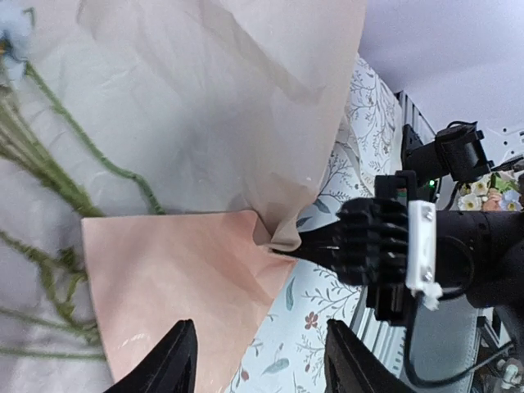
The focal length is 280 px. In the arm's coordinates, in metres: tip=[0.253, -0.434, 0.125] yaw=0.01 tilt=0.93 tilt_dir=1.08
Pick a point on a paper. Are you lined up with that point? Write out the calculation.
Paper: pixel (160, 270)
Spot straight below the gripper: (175, 308)
Offset right in the picture: about -0.013 m
Offset up in the picture: about 0.027 m
Picture right, in the arm's axes = (cos(yaw), sin(yaw)) = (cos(0.01), sin(0.01)) = (1.000, 0.010)
Picture up, in the arm's axes = (-sin(yaw), cos(yaw)) = (-0.010, 1.000)
Move = offset right * picture right + offset up * picture up = -0.013 * (1.000, 0.010) + 0.027 * (-0.010, 1.000) = (-0.013, 0.027) m
Target = tip + move = (0.253, -0.434) + (-0.013, 0.027) = (0.240, -0.407) m
Distance to move = sqrt((-0.013)^2 + 0.027^2) = 0.030 m
Lined up (within 0.02 m)? 0.030 >= 0.02, so no
